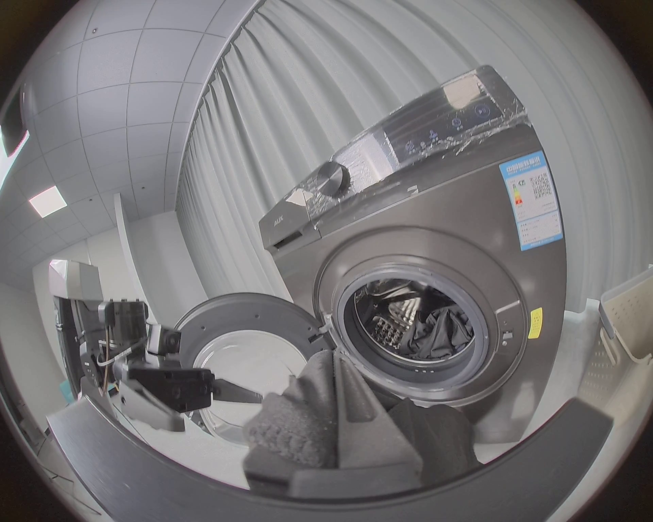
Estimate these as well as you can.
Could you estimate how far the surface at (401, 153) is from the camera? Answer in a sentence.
It's roughly 7.9 inches from the lens.
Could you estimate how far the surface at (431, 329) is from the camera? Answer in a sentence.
It's roughly 16.8 inches from the lens.
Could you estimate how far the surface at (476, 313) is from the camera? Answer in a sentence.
It's roughly 8.5 inches from the lens.
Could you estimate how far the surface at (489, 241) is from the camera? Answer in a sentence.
It's roughly 7.0 inches from the lens.
